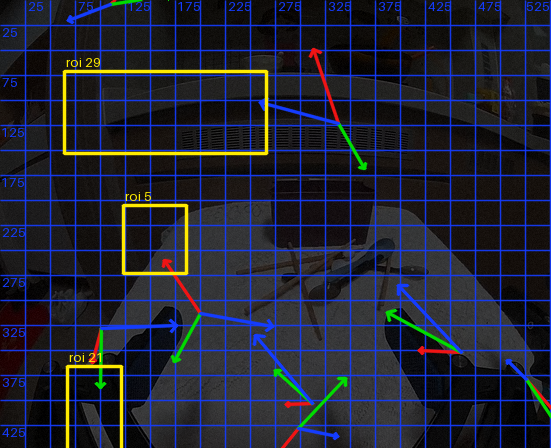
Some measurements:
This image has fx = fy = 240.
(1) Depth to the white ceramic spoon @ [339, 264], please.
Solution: 37.2 cm
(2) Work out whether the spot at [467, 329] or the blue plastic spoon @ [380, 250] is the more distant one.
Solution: the blue plastic spoon @ [380, 250]
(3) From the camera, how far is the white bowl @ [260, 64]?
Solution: 51.2 cm
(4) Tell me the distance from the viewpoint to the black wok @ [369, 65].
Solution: 58.7 cm
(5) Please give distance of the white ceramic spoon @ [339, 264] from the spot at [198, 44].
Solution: 114.3 cm
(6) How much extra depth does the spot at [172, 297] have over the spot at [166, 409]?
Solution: 15.3 cm
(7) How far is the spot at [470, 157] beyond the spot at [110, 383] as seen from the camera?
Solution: 46.2 cm
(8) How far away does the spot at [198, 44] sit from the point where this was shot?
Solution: 86.2 cm
